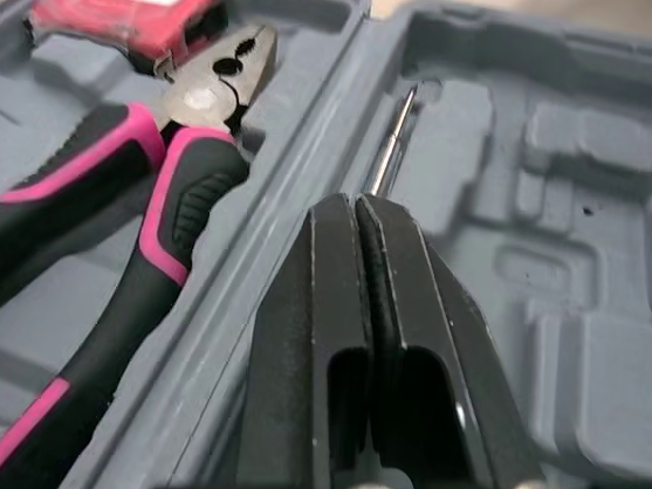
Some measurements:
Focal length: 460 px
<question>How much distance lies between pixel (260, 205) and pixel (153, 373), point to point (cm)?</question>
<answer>4.5</answer>
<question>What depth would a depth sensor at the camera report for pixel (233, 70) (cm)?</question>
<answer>14.4</answer>
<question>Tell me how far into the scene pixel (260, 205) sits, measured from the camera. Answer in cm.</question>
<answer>11.4</answer>
